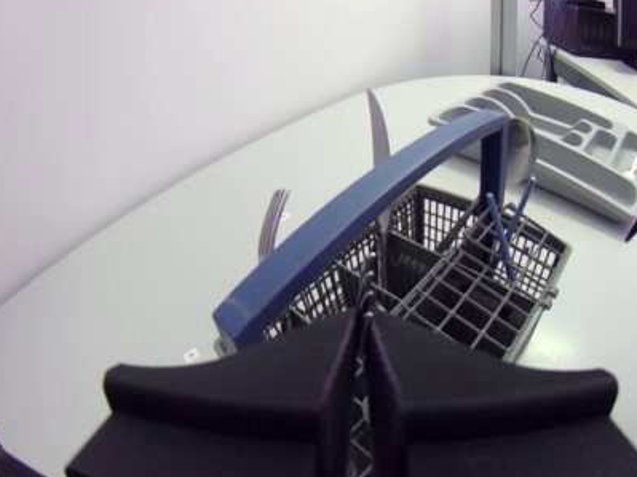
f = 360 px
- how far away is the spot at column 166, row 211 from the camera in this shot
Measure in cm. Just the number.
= 58.5
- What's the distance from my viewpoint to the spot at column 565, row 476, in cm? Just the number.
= 2.8
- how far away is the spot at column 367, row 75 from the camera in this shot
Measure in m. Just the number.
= 0.860
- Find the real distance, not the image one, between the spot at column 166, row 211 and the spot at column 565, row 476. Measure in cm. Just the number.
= 63.2
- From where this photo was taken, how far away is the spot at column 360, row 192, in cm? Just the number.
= 14.3
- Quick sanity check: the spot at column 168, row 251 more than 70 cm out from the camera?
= no
